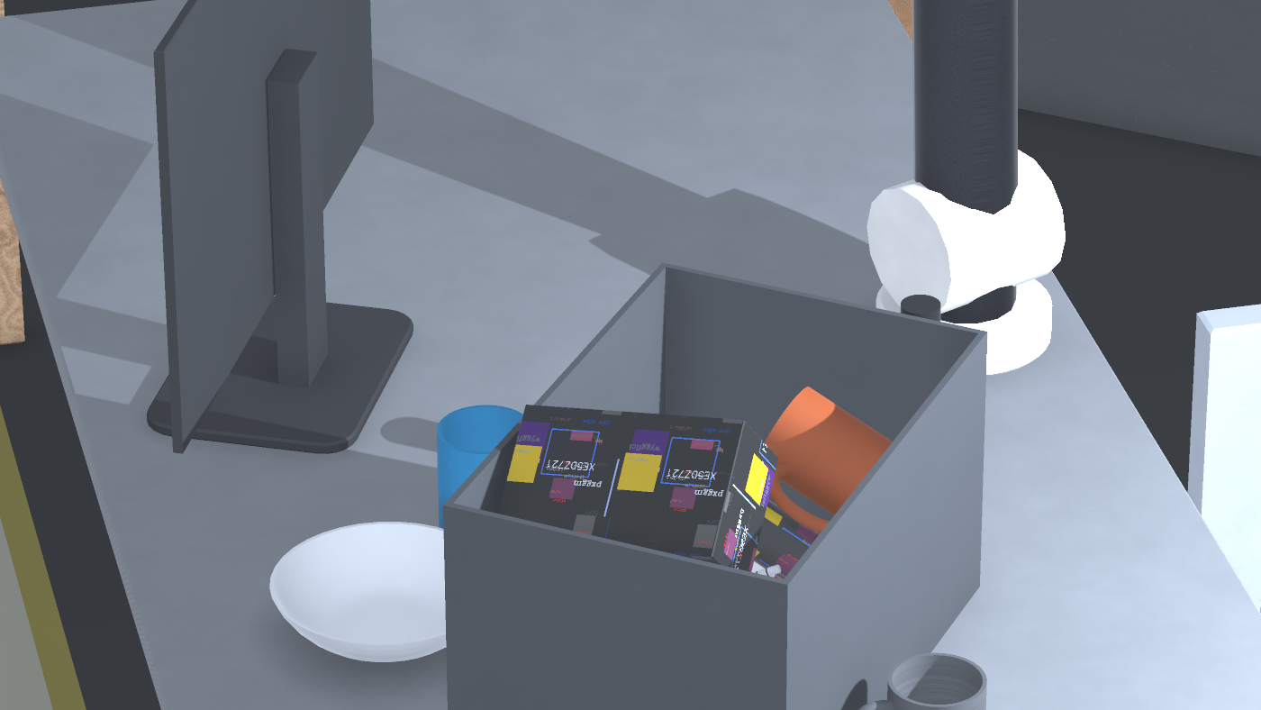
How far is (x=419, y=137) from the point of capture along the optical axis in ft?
16.70

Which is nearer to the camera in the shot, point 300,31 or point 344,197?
point 300,31

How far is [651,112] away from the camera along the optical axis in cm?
513.0

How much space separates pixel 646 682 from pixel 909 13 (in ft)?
8.84

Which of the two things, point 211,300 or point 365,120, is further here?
point 365,120

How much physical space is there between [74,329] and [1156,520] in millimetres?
902

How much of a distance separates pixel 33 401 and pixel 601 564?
2.32 meters

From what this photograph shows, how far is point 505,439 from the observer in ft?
13.85

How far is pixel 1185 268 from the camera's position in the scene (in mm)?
6591

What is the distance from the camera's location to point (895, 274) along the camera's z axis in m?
4.74

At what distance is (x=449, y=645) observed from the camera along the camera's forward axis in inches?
165.40

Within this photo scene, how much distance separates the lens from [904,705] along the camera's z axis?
4.19m

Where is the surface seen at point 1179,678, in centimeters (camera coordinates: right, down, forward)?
(40.2, 23.7, 435.2)

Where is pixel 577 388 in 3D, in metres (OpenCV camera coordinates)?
(-0.038, 0.025, 4.323)

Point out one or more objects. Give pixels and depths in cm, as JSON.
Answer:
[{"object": "bowl", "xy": [367, 590], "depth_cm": 444.9}, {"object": "monitor", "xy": [258, 225], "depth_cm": 460.0}]

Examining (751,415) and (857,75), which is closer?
(751,415)

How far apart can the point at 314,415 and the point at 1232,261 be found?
214.9 centimetres

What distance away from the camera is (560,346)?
15.679ft
